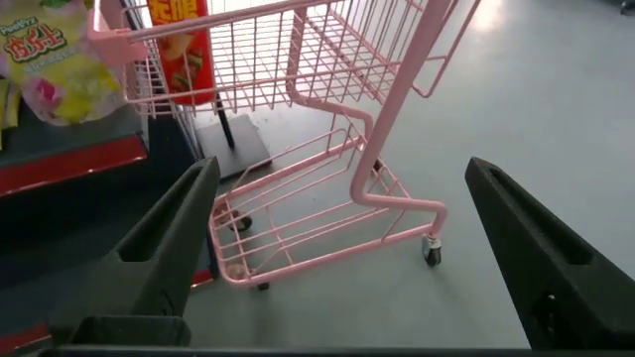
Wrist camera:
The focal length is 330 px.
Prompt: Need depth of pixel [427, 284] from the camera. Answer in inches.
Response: Approximately 36.2 inches.

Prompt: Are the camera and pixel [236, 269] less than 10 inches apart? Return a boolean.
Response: False

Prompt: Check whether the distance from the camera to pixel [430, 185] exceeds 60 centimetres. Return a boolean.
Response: True

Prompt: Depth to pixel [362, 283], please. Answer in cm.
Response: About 91.8 centimetres from the camera.

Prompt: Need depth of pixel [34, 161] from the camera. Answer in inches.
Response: Pixel [34, 161] sits about 20.3 inches away.

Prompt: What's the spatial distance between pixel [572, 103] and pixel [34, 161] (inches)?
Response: Straight line: 74.1 inches.

